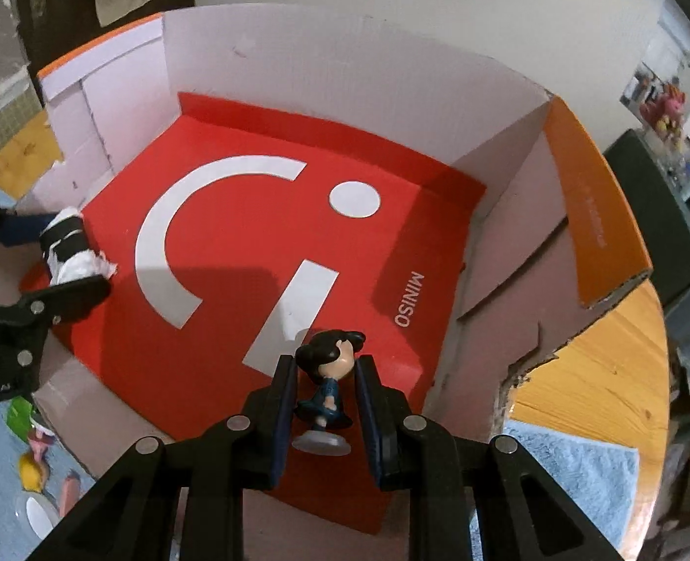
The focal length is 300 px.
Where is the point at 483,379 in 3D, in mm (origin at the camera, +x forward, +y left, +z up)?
(108, -56, -39)

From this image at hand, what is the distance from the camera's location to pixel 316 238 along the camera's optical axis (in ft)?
0.562

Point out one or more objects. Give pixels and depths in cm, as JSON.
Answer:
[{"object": "rigid figurine", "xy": [329, 382], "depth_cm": 10.6}]

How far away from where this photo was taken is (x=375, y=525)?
0.318 feet

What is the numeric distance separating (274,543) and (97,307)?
15.0cm

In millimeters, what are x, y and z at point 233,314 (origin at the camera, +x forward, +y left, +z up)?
(141, 54, -16)

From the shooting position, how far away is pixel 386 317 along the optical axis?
0.496 ft

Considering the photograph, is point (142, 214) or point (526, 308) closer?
point (526, 308)

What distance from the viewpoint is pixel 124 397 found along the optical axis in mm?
108

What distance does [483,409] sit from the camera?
0.096 metres

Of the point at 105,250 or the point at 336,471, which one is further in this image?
the point at 105,250

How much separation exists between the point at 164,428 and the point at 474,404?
13.2cm

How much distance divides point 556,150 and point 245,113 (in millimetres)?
207

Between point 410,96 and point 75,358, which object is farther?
point 410,96

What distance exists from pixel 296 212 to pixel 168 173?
0.342ft

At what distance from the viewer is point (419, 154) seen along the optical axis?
18.2 cm

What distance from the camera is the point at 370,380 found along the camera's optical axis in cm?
9.5

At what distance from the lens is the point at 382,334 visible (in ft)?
0.480
